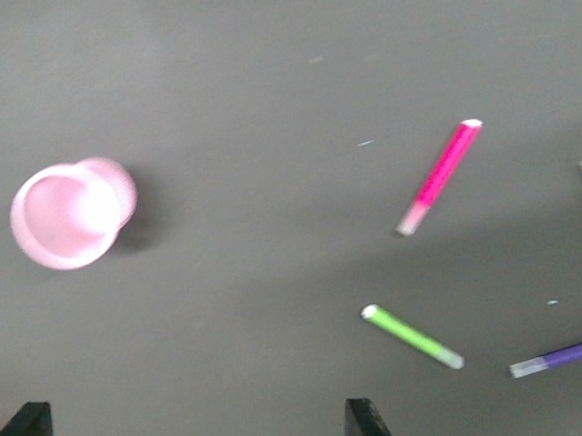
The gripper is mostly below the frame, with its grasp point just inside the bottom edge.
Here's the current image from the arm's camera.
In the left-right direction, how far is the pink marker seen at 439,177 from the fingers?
right 0.225 meters
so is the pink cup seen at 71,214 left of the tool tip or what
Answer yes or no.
yes
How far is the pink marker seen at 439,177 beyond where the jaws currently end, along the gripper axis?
0.366 meters
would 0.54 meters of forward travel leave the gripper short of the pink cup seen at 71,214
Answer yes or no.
no
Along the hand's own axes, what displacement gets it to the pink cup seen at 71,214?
left 0.160 meters; up 0.061 meters; forward 0.370 meters
